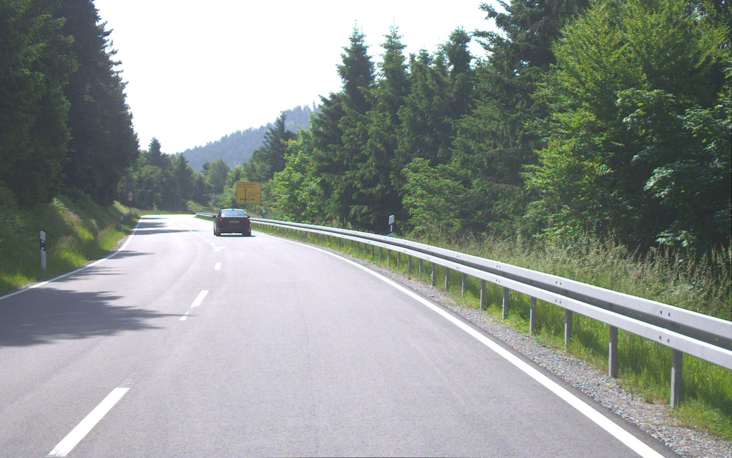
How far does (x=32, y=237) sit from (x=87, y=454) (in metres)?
37.4

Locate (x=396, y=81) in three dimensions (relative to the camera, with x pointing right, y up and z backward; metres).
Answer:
(1.99, 8.58, -79.00)

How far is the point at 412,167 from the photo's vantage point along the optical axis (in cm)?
7243

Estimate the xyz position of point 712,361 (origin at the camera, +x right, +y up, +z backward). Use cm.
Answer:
(239, -93, -896)

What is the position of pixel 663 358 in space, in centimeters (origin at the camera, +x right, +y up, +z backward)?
(255, -114, -1113)

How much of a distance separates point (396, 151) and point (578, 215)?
140 ft

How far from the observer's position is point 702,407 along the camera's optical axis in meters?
9.43

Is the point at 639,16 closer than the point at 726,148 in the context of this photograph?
No

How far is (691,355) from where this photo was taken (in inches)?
371

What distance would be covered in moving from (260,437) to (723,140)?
22.9m

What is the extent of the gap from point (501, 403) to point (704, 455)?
2229mm

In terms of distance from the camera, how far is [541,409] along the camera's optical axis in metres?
9.80

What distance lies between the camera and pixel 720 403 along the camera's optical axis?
9.52 m

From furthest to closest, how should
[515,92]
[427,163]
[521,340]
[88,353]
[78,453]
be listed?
[427,163], [515,92], [521,340], [88,353], [78,453]

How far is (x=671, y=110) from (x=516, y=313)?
15.9 m

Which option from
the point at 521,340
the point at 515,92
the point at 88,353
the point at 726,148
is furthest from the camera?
the point at 515,92

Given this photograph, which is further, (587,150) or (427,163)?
(427,163)

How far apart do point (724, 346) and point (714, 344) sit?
0.23m

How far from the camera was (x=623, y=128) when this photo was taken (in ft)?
108

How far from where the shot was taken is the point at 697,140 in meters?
29.7

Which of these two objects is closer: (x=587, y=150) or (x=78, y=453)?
(x=78, y=453)

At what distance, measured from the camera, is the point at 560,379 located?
1160cm

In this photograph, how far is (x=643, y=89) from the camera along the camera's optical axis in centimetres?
3097
